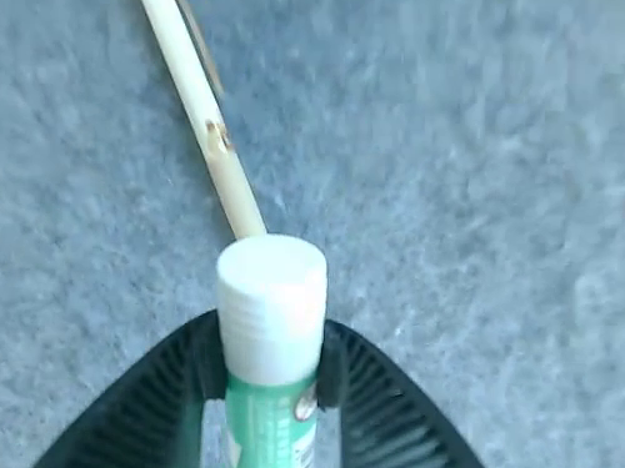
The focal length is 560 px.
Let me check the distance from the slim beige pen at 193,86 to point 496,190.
Around 11.5 cm.
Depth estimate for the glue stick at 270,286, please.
Around 10.6 cm.
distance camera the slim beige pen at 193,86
Around 18.4 cm.
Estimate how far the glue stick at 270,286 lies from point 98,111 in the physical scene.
Around 11.5 cm.
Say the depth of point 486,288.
Around 21.2 cm.
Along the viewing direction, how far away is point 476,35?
Around 20.1 cm.
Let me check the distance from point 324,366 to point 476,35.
Around 14.0 cm.
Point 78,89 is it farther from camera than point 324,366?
Yep.
